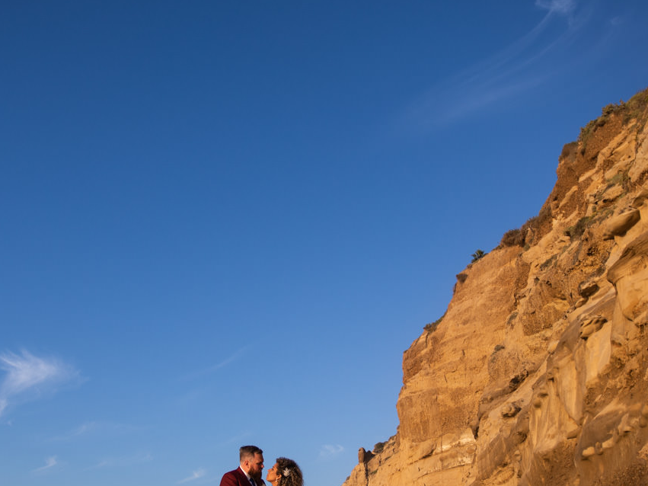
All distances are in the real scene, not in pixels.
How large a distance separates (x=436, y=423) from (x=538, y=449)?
15.2 metres

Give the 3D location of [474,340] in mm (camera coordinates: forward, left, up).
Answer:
(32346, -7219, -4864)

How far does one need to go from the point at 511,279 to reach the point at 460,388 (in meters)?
5.67

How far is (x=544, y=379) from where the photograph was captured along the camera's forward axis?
17.6 meters

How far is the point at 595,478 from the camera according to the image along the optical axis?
1331cm

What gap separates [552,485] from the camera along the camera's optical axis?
50.9 ft

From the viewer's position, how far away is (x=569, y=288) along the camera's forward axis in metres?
21.4

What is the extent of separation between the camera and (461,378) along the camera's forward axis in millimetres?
31749

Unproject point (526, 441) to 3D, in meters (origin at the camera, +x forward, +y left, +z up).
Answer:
(18.43, -5.65, -5.61)

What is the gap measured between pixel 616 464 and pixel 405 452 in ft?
68.6

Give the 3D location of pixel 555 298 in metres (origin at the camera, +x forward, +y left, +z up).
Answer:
(22.30, -7.54, -1.93)

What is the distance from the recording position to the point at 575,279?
68.5ft

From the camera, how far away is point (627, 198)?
16300 mm

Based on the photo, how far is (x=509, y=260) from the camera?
3298 centimetres

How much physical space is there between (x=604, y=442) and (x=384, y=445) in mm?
34975

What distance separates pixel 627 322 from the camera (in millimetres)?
13710
